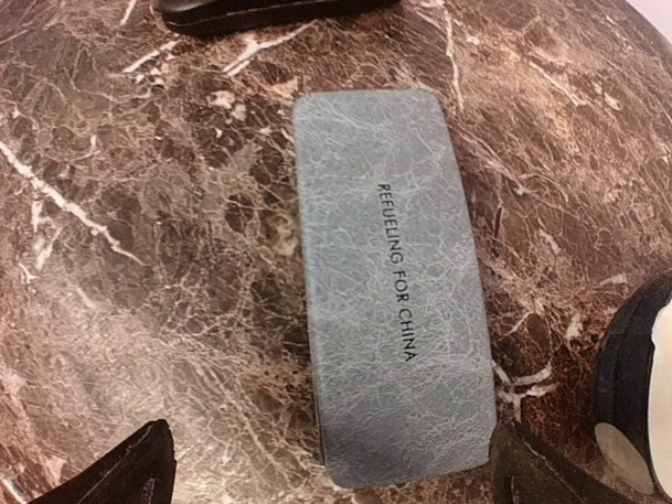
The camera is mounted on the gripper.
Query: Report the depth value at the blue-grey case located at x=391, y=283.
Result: About 134 mm from the camera.
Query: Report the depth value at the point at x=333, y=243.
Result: About 137 mm from the camera.
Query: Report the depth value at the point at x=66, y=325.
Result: About 160 mm from the camera.
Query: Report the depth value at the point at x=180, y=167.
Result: About 182 mm from the camera.
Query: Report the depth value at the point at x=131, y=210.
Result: About 176 mm from the camera.
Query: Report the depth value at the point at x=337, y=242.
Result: About 137 mm from the camera.
